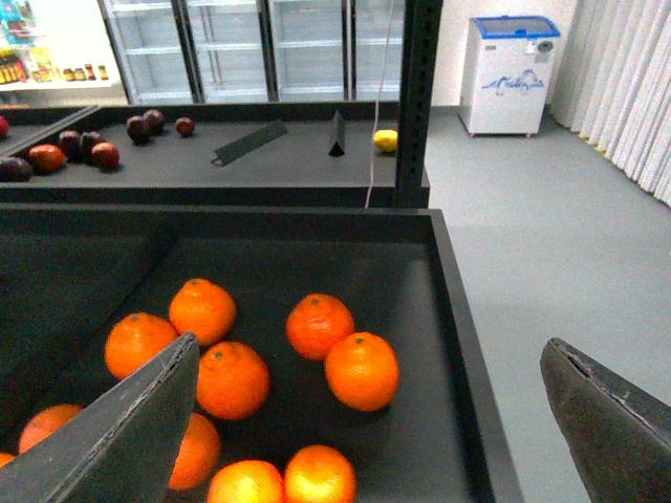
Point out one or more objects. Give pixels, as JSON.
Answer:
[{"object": "lemon", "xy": [387, 139]}]

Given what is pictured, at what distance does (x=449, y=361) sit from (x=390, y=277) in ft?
0.74

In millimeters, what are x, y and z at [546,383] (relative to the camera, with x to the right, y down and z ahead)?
(50, 30, 99)

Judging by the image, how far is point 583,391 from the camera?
84mm

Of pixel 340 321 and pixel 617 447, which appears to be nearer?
pixel 617 447

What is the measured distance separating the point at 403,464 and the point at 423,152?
578 millimetres

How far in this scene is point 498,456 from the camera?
424 millimetres

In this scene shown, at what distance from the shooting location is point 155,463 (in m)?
0.08

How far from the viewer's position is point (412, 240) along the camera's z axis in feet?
2.90

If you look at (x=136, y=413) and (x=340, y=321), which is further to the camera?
(x=340, y=321)

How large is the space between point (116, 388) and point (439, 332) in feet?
2.05

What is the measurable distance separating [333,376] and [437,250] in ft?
1.20

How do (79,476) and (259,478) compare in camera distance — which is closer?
(79,476)

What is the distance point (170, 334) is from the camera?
0.58 m

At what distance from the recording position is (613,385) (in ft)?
0.26

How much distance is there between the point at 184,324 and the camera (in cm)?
61.1

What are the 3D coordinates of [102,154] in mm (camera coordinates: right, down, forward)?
(-640, -279, 1133)

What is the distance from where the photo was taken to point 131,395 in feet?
0.25
